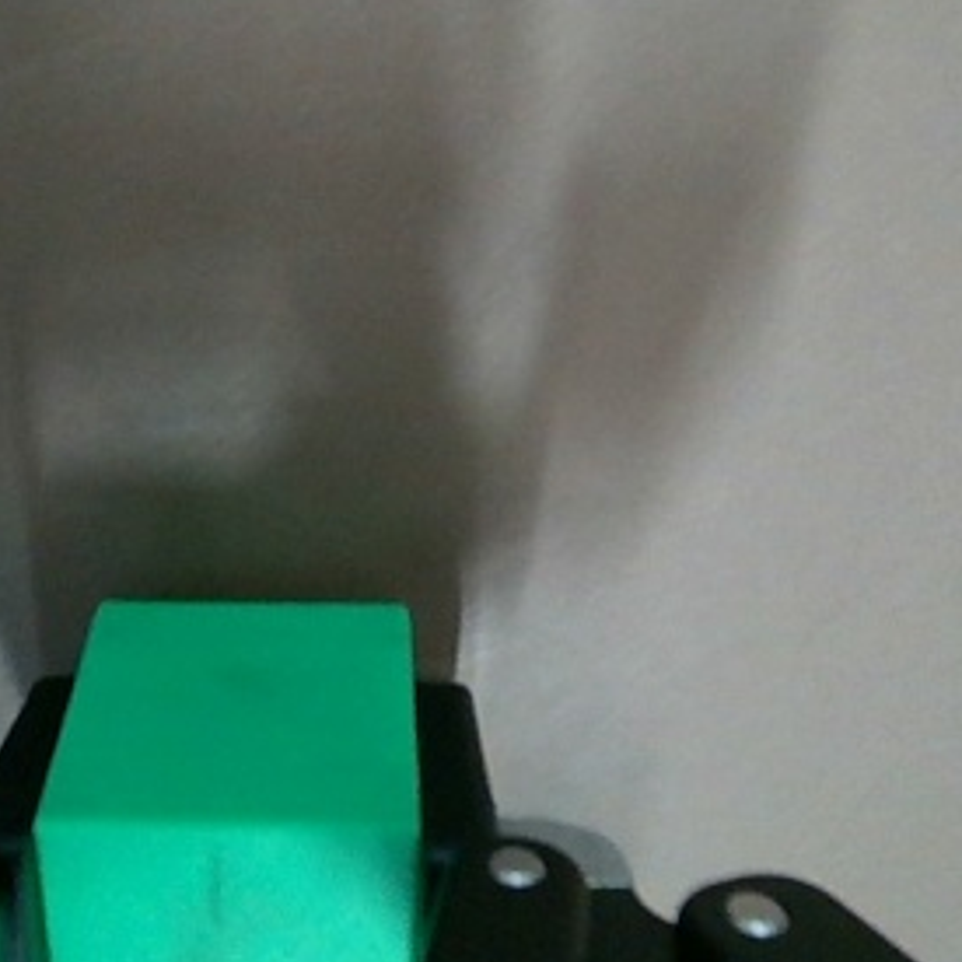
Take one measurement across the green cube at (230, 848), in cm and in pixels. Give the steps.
Physical span ≈ 3.3 cm
Opposite edges: (40, 848), (418, 848)
Span in pixels = 418 - 40 = 378 px
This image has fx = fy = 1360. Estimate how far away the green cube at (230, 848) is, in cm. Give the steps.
Depth = focal length * physical span / span in pixels = 1360 * 3.3 / 378 = 11.9 cm
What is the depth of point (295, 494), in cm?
15.8
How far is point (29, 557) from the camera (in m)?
0.161
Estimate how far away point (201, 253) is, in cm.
14.6
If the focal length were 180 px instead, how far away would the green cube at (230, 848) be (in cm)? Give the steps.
Depth = focal length * physical span / span in pixels = 180 * 3.3 / 378 = 1.6 cm
